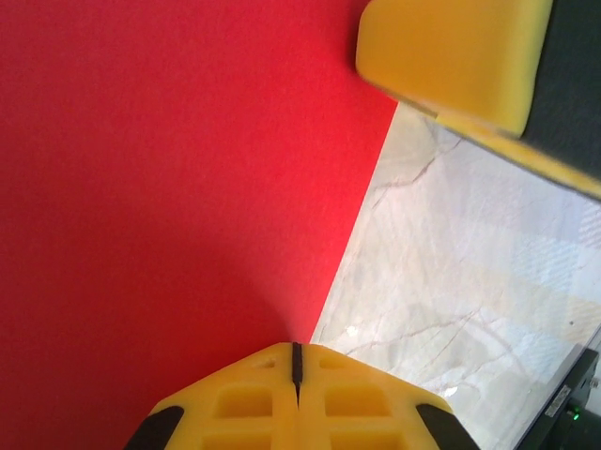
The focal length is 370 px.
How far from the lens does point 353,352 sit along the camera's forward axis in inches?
4.44

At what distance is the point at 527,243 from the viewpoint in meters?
0.190

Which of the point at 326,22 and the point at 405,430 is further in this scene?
the point at 326,22

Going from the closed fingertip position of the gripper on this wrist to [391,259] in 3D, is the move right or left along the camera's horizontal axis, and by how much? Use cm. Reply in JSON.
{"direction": "right", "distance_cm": 2.9}

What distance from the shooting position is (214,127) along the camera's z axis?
6.6 centimetres

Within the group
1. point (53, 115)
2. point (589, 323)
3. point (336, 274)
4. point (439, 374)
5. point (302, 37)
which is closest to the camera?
point (53, 115)

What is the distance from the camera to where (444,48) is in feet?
0.218

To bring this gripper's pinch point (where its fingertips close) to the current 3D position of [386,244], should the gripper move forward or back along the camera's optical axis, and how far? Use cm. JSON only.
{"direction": "forward", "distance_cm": 1.8}

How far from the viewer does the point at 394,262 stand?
0.116 m

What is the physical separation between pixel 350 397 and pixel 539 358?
259mm

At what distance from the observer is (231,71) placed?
66 mm

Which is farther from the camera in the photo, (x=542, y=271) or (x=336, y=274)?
(x=542, y=271)

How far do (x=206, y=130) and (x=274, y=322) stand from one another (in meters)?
0.047

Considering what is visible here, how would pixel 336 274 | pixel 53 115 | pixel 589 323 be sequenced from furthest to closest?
pixel 589 323, pixel 336 274, pixel 53 115

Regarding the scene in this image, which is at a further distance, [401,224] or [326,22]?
[401,224]

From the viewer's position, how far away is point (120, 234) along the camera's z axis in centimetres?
6.1

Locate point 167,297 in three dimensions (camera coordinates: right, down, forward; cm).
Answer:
(-2.4, 1.3, 6.9)

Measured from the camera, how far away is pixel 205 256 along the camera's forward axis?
72 mm

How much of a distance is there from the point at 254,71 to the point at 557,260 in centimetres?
24.6

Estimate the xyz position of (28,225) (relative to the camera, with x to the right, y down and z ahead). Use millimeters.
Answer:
(-38, 0, 53)

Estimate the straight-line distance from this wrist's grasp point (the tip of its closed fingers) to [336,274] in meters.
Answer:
0.025

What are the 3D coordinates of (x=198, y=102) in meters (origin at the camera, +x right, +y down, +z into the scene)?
(-0.017, -0.021, 0.064)

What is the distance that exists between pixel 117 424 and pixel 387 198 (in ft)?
0.275

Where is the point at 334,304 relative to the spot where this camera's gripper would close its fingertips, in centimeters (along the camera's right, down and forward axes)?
(1.0, -1.4, 0.9)

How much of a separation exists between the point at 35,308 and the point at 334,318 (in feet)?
0.232

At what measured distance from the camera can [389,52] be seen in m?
0.076

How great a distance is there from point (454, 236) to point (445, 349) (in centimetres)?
5.2
